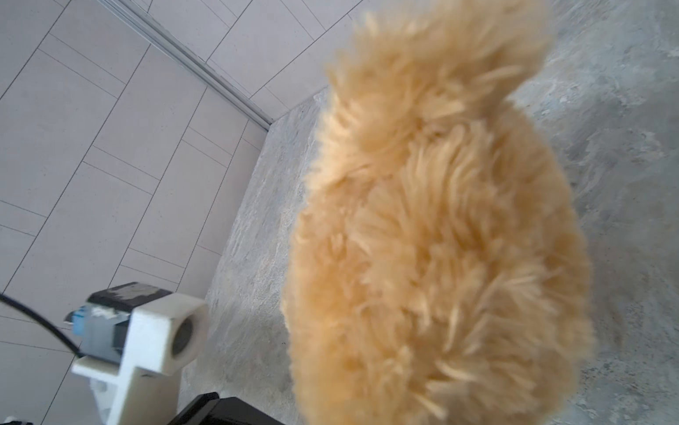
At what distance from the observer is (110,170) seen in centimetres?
68.0

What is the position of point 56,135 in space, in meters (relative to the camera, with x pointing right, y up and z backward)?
(-0.550, 0.137, -0.639)

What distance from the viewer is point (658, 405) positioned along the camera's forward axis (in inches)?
5.85

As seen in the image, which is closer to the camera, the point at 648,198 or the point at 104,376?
the point at 104,376

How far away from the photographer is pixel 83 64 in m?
0.685

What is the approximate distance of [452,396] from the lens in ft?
0.197

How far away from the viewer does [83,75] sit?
68.2cm

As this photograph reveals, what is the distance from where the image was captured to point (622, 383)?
0.535 ft

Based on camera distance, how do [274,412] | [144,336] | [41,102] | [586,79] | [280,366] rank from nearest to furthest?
1. [144,336]
2. [586,79]
3. [274,412]
4. [280,366]
5. [41,102]

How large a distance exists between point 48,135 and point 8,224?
0.562 feet

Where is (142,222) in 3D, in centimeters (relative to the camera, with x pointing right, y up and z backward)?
(-44.0, -2.6, -70.0)

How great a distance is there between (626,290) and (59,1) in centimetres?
99.4

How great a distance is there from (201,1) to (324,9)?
26.5 centimetres

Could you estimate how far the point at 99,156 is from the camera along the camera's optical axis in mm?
674

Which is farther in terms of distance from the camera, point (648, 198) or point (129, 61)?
point (129, 61)

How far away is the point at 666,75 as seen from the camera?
0.229 metres
